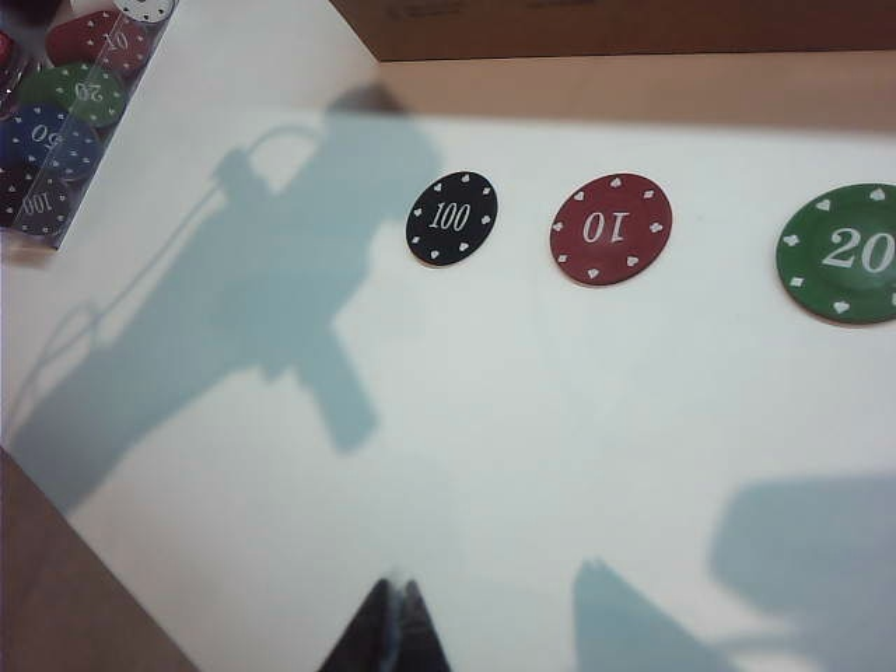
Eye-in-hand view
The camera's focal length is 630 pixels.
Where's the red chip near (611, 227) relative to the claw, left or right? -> Right, that's it.
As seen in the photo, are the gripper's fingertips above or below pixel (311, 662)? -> The gripper's fingertips appear above pixel (311, 662) in the photo.
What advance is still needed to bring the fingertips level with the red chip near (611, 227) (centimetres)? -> 12.9 cm more.
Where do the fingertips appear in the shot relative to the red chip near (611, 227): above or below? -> In the shot, the fingertips are below the red chip near (611, 227).
